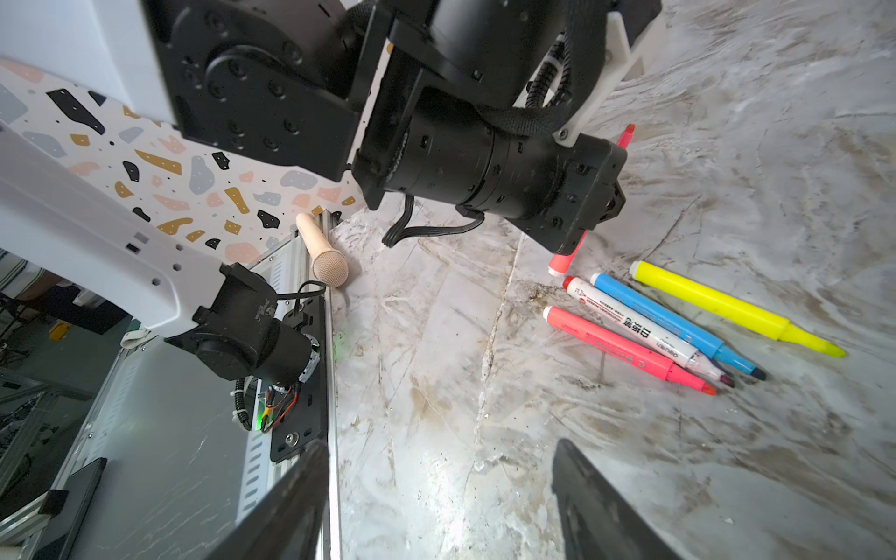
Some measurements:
The blue pen seen at [710, 345] sits 0.22 m from the gripper's fingertips.
The distance from the fingertips to the beige microphone is 0.38 m.
Out of the pink pen seen at [586, 331] and the yellow pen seen at [766, 323], the TCP is closer to the pink pen.
